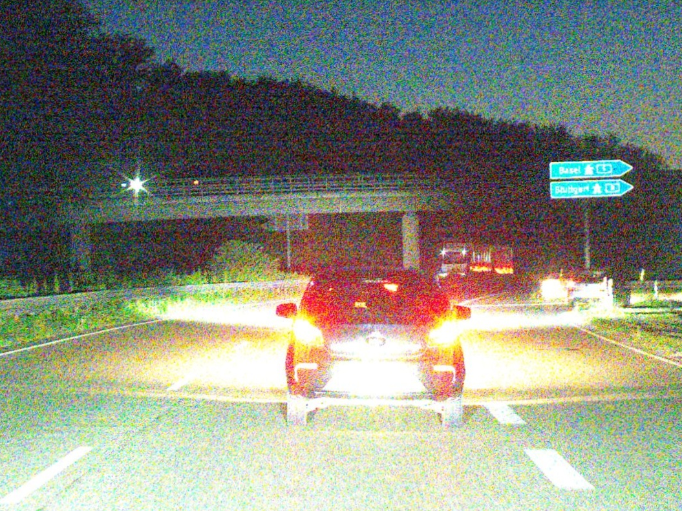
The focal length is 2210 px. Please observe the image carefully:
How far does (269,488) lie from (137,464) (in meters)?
1.90

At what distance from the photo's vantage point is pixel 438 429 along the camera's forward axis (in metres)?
20.3

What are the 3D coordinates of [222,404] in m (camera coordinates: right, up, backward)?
(-1.25, -1.56, -23.45)

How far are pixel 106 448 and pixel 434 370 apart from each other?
9.71 ft

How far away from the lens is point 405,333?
743 inches

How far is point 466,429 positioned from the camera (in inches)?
758

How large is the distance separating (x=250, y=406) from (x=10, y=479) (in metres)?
8.02

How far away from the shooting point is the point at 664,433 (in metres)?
20.2

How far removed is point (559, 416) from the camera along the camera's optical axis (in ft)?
72.9

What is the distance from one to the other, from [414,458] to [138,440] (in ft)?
8.70

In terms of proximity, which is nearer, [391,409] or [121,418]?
[391,409]

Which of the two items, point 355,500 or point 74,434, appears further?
point 74,434

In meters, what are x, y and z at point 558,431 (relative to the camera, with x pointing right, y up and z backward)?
(1.99, -1.60, -20.27)

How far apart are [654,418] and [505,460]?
5.04 m

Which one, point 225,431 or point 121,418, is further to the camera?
point 121,418

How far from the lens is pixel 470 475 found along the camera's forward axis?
16093 mm

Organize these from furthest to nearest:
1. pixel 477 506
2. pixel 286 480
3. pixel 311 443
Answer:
pixel 311 443 → pixel 286 480 → pixel 477 506

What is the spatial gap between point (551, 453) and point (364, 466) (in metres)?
1.93

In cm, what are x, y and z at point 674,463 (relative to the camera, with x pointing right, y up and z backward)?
(257, -159, -1709)

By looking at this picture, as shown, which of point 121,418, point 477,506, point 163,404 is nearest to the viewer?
point 477,506

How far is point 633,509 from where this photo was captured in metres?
14.0

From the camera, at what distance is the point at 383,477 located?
51.8ft

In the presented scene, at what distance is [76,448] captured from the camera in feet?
58.0
